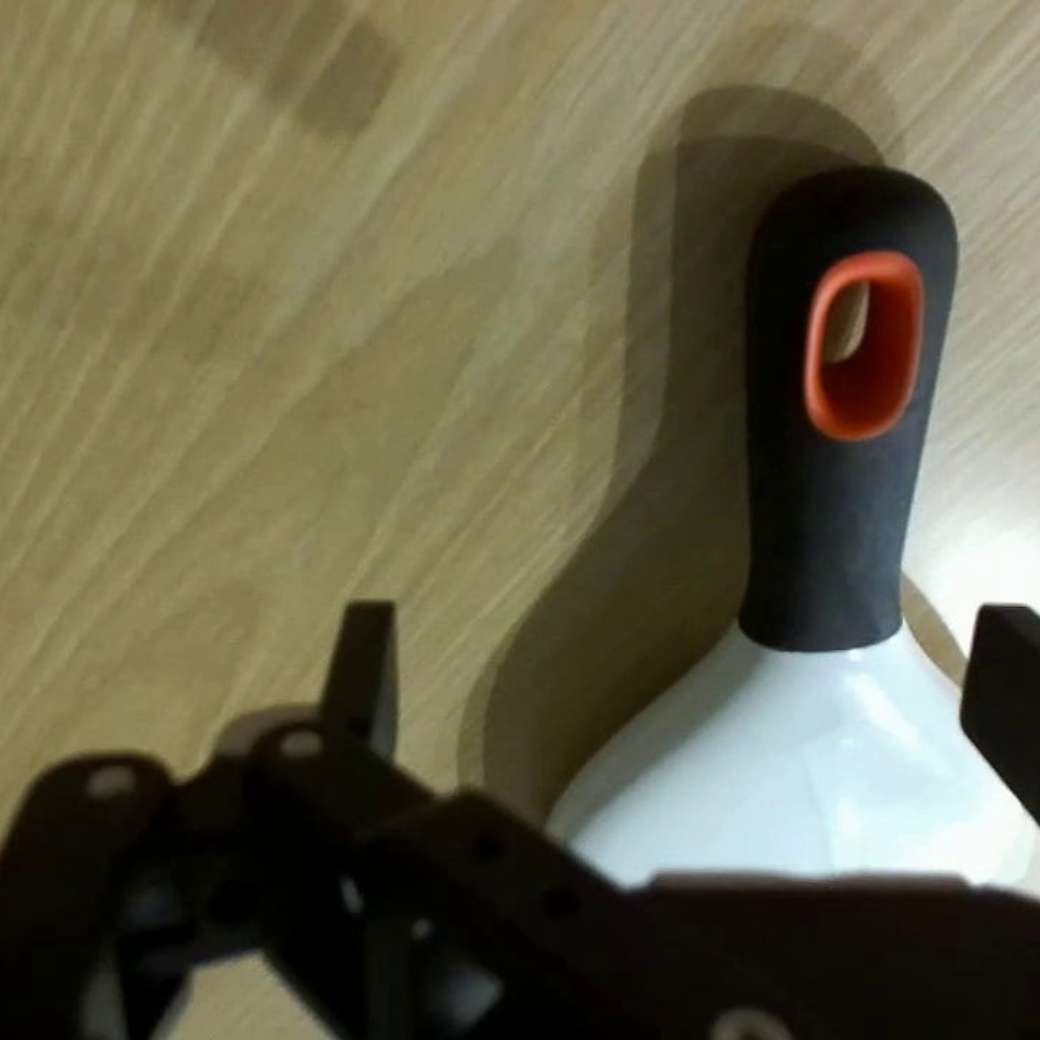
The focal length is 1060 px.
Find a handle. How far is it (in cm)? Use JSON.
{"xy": [858, 226], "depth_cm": 18.1}
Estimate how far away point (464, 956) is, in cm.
8.4
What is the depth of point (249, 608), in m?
0.278
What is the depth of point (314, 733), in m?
0.116
